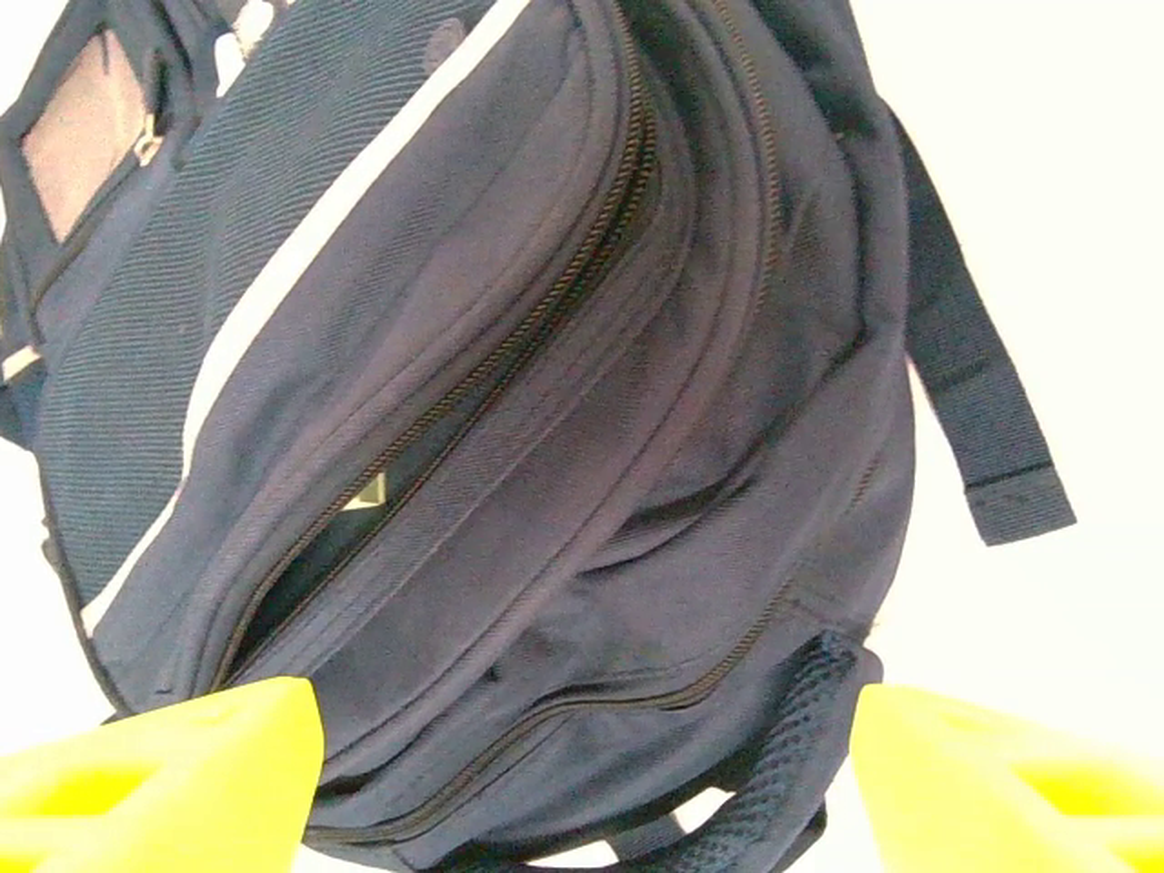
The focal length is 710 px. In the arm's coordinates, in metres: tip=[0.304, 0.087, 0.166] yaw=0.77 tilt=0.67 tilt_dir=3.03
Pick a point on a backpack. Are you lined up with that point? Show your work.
Backpack: at (462, 344)
Spot straight below the gripper: (737, 610)
Offset right in the picture ≈ -0.040 m
Offset up in the picture ≈ 0.056 m
Picture right, in the arm's axes = (cos(yaw), sin(yaw)) = (cos(0.77), sin(0.77)) = (0.718, 0.696)
Picture up, in the arm's axes = (-sin(yaw), cos(yaw)) = (-0.696, 0.718)
Move = offset right × picture right + offset up × picture up = -0.040 × (0.718, 0.696) + 0.056 × (-0.696, 0.718) = (-0.068, 0.012) m
New position = tip + move = (0.304, 0.087) + (-0.068, 0.012) = (0.236, 0.099) m
Distance to move = √((-0.068)² + 0.012²) = 0.069 m
Lined up (within 0.02 m)? 0.069 ≥ 0.02, so no
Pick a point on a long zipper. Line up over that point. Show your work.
Long zipper: at (439, 808)
Spot straight below the gripper: (737, 610)
Offset right in the picture ≈ -0.076 m
Offset up in the picture ≈ -0.055 m
Picture right, in the arm's axes = (cos(yaw), sin(yaw)) = (cos(0.77), sin(0.77)) = (0.718, 0.696)
Picture up, in the arm's axes = (-sin(yaw), cos(yaw)) = (-0.696, 0.718)
Move = offset right × picture right + offset up × picture up = -0.076 × (0.718, 0.696) + (-0.055) × (-0.696, 0.718) = (-0.016, -0.092) m
New position = tip + move = (0.304, 0.087) + (-0.016, -0.092) = (0.288, -0.005) m
Distance to move = √((-0.016)² + (-0.092)²) = 0.093 m
Lined up to begin with (within 0.02 m)? 0.093 ≥ 0.02, so no
